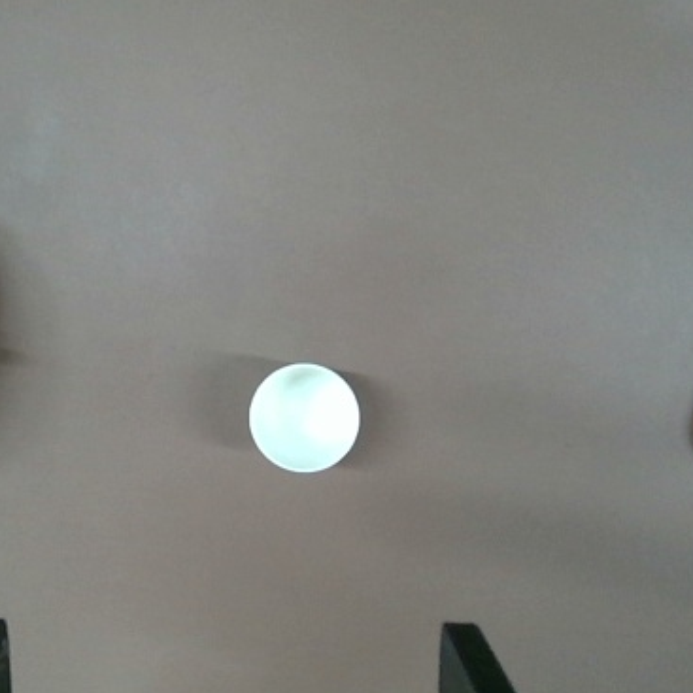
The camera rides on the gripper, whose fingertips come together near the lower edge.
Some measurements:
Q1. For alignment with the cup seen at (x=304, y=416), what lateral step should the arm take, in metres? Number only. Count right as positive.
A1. 0.034

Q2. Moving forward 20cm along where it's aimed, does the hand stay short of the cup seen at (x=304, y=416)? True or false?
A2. True.

